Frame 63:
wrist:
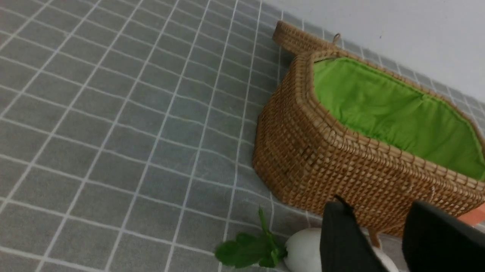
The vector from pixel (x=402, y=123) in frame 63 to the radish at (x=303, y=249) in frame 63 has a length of 25.0 cm.
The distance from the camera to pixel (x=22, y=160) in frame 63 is 30.9 cm.
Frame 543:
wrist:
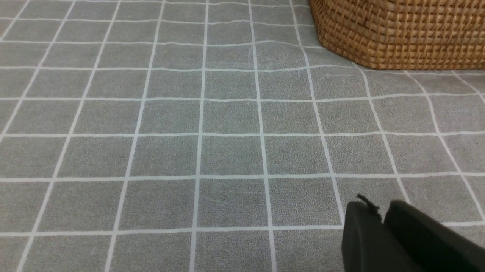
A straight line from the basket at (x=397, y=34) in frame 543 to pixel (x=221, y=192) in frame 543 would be 20.8 cm long.
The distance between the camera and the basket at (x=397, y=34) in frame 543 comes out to 29.8 cm.
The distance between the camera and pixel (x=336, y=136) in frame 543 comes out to 26.6 cm.
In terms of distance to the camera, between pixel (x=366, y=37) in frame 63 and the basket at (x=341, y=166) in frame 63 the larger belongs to pixel (x=366, y=37) in frame 63.
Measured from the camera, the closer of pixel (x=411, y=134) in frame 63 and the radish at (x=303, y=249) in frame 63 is the radish at (x=303, y=249) in frame 63.
